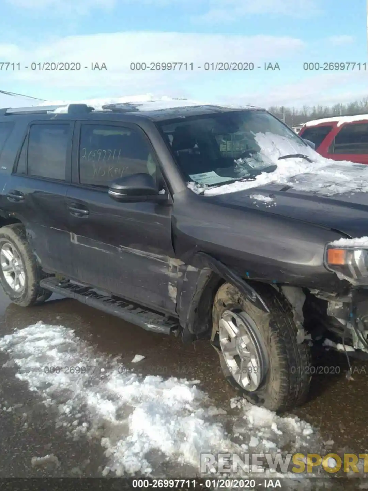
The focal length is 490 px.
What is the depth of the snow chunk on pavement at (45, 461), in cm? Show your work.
Opposite edges: (30, 461), (59, 461)
True span ≈ 16.9 cm
Span in pixels = 59 − 30 = 29 px
Depth = focal length × true span / span in pixels = 490 × 16.9 / 29 = 285.6 cm
